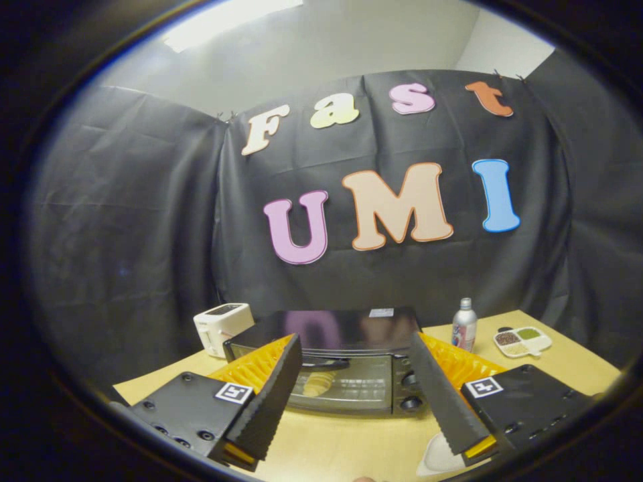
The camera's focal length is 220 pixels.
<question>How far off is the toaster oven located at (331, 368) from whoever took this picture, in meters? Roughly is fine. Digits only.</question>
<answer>0.25</answer>
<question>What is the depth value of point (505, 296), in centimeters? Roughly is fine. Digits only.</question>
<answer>55</answer>
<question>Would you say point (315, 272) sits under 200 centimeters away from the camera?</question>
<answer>Yes.</answer>
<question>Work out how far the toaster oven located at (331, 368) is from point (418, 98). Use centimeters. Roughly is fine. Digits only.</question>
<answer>106</answer>
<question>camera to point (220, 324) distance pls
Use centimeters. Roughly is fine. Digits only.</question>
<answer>58</answer>
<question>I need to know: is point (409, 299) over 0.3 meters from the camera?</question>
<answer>Yes.</answer>
